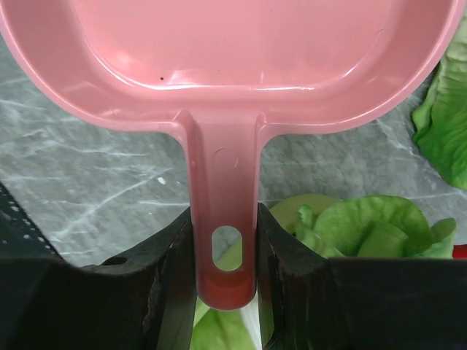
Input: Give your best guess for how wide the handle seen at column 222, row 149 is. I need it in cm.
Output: 2.5
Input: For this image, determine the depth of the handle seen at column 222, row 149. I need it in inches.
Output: 4.1
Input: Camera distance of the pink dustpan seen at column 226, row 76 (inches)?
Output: 4.6
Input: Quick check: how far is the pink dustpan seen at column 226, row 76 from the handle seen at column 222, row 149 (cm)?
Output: 3.4
